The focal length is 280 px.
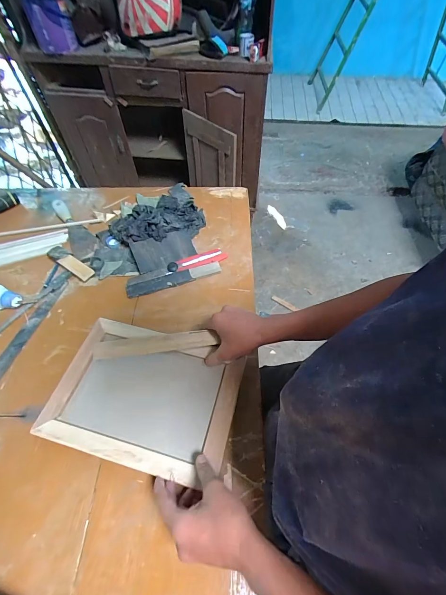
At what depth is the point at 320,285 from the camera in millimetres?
1601

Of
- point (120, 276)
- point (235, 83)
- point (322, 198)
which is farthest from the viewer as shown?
point (322, 198)

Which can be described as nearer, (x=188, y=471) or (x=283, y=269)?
(x=188, y=471)

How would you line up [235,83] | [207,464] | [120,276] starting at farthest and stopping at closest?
[235,83]
[120,276]
[207,464]

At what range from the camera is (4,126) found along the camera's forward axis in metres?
1.380

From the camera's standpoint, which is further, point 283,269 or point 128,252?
point 283,269

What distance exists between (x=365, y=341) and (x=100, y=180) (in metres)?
1.633

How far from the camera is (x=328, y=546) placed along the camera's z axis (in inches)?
8.57

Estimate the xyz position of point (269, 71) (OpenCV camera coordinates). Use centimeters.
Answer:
(17.7, -87.4, 104.6)

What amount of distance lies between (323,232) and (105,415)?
168.4 centimetres

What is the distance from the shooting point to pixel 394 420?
0.170m

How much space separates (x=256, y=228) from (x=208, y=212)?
1.111 metres

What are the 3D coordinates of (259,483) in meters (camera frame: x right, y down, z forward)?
(0.055, 0.274, 0.430)

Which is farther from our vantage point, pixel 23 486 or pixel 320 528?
pixel 23 486

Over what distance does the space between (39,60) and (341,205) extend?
1.801 meters

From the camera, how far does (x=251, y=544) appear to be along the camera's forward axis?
29.8 cm

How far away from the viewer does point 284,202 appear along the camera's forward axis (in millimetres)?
1955

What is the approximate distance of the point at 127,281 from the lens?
2.037 ft

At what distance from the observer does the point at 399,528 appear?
155 millimetres

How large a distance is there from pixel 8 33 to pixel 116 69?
1.623 ft

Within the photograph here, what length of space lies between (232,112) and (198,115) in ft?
0.477

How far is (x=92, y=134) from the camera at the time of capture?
128.5 cm

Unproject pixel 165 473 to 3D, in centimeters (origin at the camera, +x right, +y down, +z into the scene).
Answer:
(-8.2, 24.9, 41.6)
